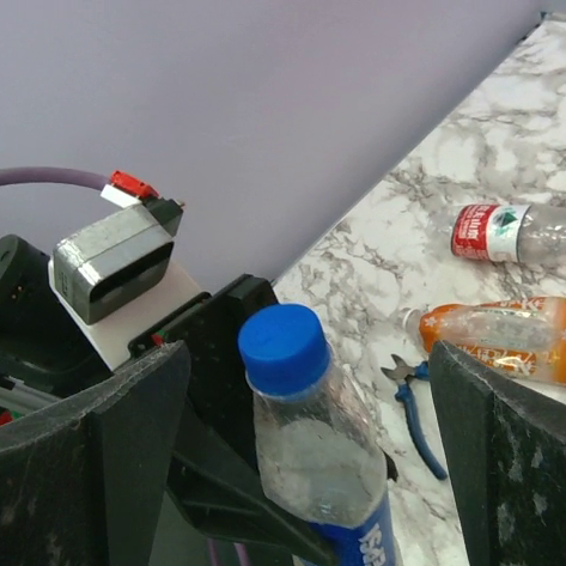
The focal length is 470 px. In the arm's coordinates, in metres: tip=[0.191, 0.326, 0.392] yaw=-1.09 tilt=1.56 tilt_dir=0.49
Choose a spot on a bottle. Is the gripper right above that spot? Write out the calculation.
Bottle: at (320, 455)
Spot straight below the gripper: (308, 353)
Offset right in the picture ≈ -0.022 m (measured in the arm's xy plane; from this camera angle, the point appears right of the landing spot)
Offset up in the picture ≈ -0.016 m
Picture right, in the arm's axes = (cos(yaw), sin(yaw)) = (cos(-1.09), sin(-1.09)) = (0.462, -0.887)
Picture up, in the arm's axes = (-sin(yaw), cos(yaw)) = (0.887, 0.462)
Move = offset right × picture right + offset up × picture up = -0.022 × (0.462, -0.887) + (-0.016) × (0.887, 0.462) = (-0.024, 0.012) m
Target = tip + move = (0.191, 0.326) + (-0.024, 0.012) = (0.167, 0.338) m
Length of the move = √((-0.024)² + 0.012²) = 0.027 m
Lined up (within 0.02 m)? 0.027 ≥ 0.02, so no
